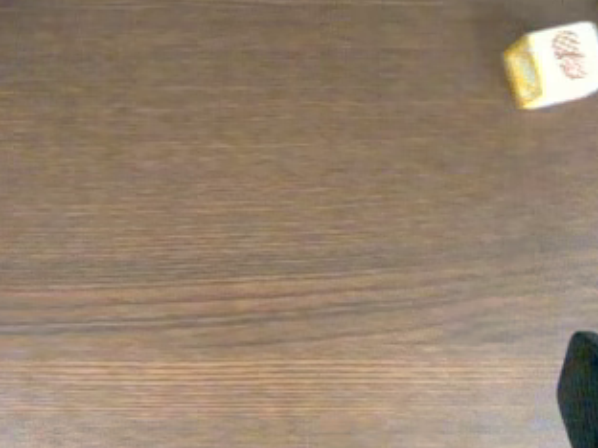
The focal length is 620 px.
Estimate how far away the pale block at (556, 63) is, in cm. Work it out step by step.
Real span ≈ 3.3 cm
Endpoints: (545, 30), (569, 99)
Span in the image = √((569 − 545)² + (99 − 30)²) = 73 px
Depth = focal length × real span ÷ span in the image = 620 × 3.3 ÷ 73 = 28.0 cm
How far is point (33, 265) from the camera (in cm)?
29.7
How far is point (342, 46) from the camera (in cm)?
31.7
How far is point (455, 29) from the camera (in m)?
0.32
